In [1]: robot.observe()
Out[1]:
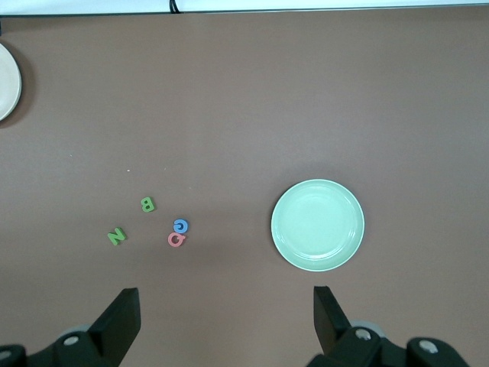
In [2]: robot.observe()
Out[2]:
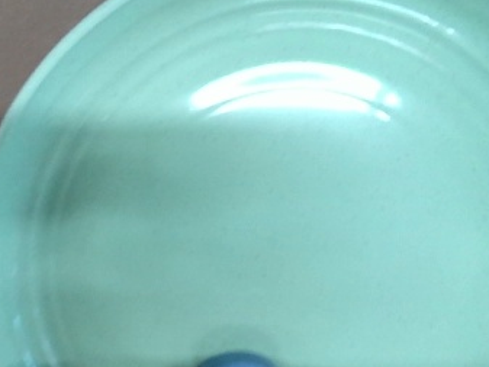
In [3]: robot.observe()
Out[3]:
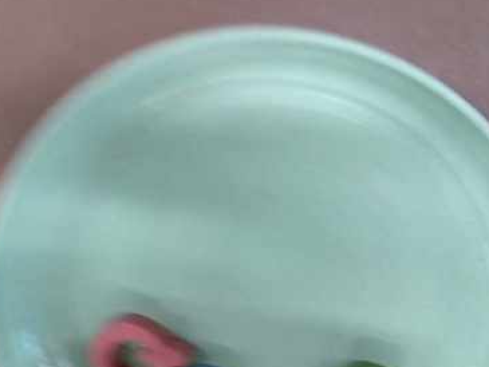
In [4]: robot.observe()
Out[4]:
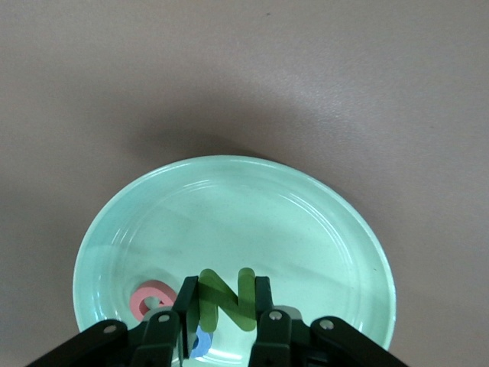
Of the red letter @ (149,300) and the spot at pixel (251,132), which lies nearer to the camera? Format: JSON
{"answer": "spot at pixel (251,132)"}
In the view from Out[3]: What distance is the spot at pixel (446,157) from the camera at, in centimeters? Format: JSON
{"answer_cm": 16.8}
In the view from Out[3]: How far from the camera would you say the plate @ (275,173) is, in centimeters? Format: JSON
{"answer_cm": 18.3}
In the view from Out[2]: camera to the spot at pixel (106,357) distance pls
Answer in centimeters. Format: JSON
{"answer_cm": 18.2}
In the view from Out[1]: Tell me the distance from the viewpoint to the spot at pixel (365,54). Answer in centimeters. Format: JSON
{"answer_cm": 63.5}
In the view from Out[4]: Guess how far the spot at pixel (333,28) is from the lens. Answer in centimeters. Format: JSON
{"answer_cm": 16.2}
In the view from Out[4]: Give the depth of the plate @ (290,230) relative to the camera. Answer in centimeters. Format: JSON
{"answer_cm": 18.7}
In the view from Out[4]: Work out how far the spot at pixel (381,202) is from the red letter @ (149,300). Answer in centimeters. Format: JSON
{"answer_cm": 16.8}
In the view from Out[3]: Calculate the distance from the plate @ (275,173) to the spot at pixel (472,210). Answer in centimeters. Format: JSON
{"answer_cm": 6.8}
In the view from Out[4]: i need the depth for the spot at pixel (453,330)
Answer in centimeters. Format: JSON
{"answer_cm": 20.1}
